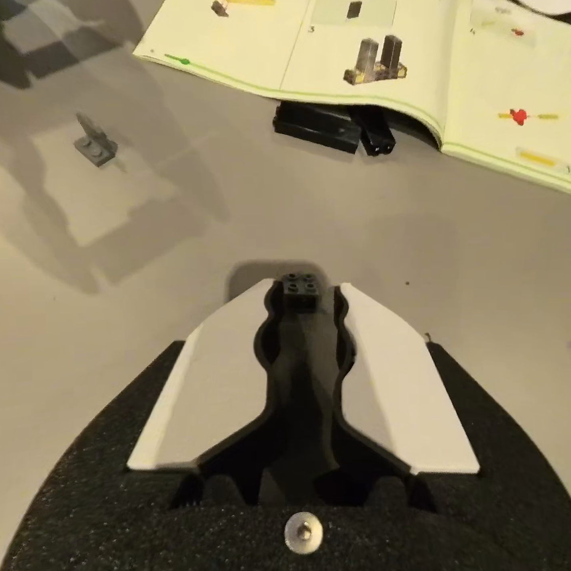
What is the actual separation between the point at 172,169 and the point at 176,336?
0.089m

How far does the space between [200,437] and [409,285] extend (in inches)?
5.25

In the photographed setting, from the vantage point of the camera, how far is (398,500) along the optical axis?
53 mm

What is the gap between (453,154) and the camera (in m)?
0.202

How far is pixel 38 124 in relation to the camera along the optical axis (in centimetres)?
17.9

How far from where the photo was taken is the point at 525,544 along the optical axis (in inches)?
1.82

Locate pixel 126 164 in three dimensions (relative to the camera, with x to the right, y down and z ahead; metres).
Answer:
(-0.079, -0.060, 0.176)

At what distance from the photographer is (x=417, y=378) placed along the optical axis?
0.078 m

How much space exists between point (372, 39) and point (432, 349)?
0.712 ft

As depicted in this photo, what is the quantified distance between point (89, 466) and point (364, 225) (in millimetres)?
155

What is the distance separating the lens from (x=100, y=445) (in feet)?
0.216

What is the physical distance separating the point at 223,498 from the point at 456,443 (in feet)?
0.154

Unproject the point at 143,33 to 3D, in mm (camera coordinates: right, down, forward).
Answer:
(-83, -148, 212)

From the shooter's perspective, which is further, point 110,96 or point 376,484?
point 110,96

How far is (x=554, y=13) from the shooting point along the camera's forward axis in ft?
0.895

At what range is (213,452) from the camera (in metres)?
0.063

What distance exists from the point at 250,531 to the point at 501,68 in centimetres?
31.7

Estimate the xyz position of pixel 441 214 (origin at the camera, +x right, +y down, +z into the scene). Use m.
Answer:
(0.091, -0.040, 0.185)

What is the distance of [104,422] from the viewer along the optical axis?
0.233ft
